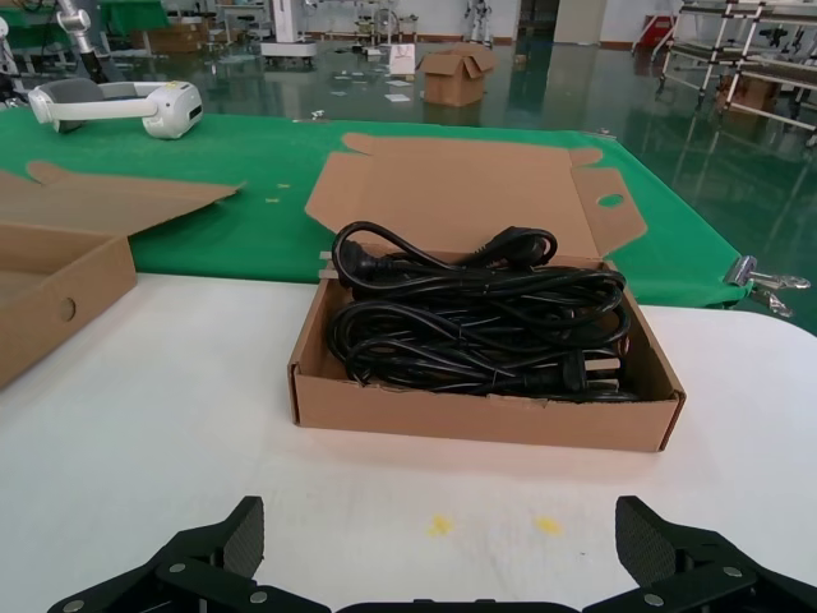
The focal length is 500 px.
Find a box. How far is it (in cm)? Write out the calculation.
Position in the image: (455, 70)
Edges: (453, 48), (467, 103)
Span in the image = sqrt((467 - 453)**2 + (103 - 48)**2) = 57 px
Physical span ~ 43.0 cm
Depth = focal length * physical span / span in the image = 500 * 43.0 / 57 = 377.2 cm
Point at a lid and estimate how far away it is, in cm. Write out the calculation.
Position in the image: (443, 192)
Edges: (314, 188), (635, 206)
Span in the image = sqrt((635 - 314)**2 + (206 - 188)**2) = 322 px
Physical span ~ 32.0 cm
Depth = focal length * physical span / span in the image = 500 * 32.0 / 322 = 49.7 cm
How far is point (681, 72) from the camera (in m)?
4.961
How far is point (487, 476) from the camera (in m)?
0.306
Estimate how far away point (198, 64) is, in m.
5.150
